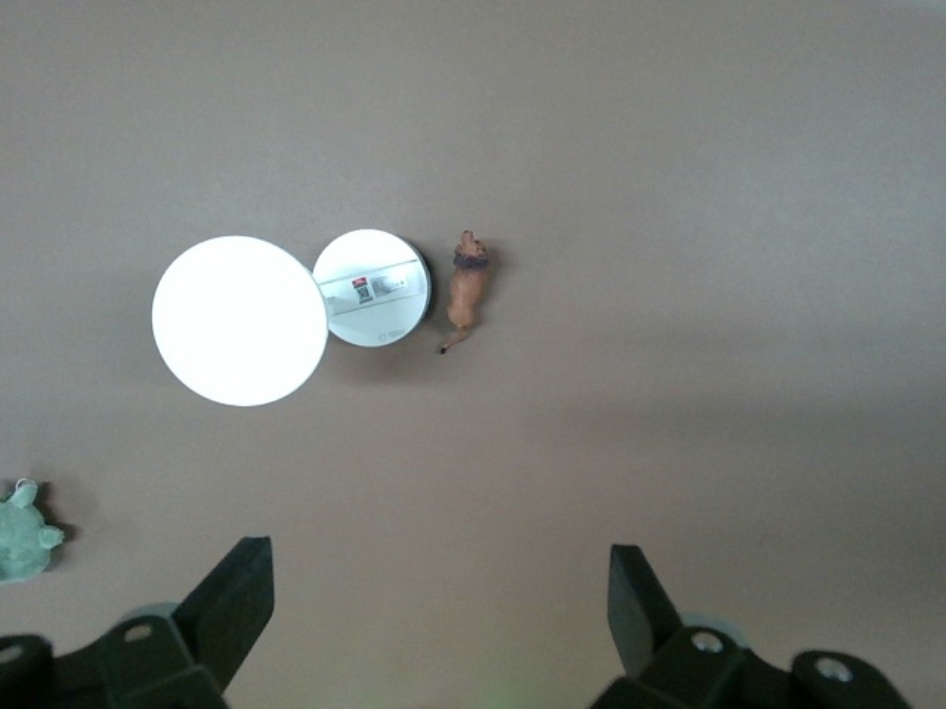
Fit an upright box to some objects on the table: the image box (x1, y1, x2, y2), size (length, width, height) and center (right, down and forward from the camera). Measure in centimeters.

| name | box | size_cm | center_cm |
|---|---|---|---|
| brown toy animal | [439, 230, 489, 354] | [12.0, 3.2, 7.3] | [-0.8, -5.6, 57.0] |

